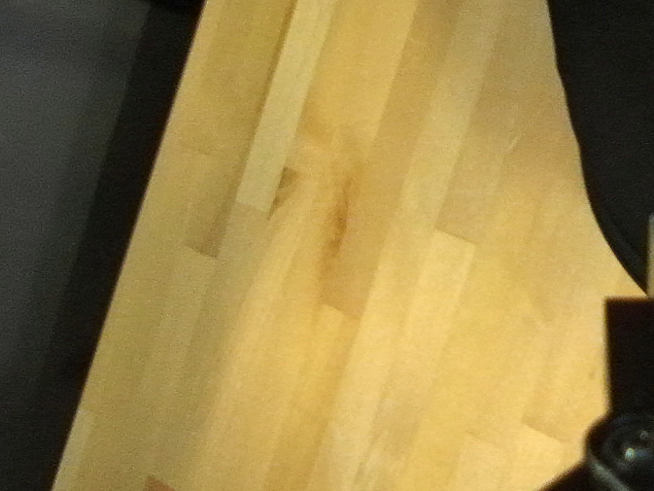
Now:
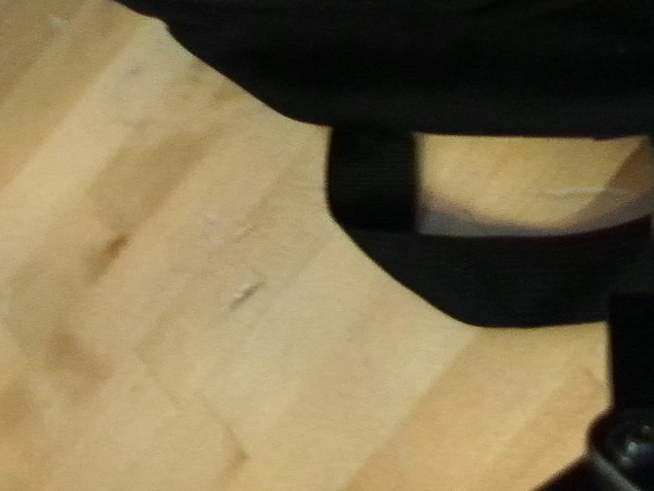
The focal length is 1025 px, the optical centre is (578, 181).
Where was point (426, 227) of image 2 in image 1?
out of view
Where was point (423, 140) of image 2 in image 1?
out of view
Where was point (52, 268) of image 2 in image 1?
out of view
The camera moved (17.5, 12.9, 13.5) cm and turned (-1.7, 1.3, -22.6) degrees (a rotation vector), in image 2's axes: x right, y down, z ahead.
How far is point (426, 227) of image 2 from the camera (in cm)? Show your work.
Same point in image 1: out of view, so can't triangulate
Depth: about 29.7 cm
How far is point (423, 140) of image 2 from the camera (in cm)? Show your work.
Same point in image 1: out of view, so can't triangulate
Depth: about 30.4 cm
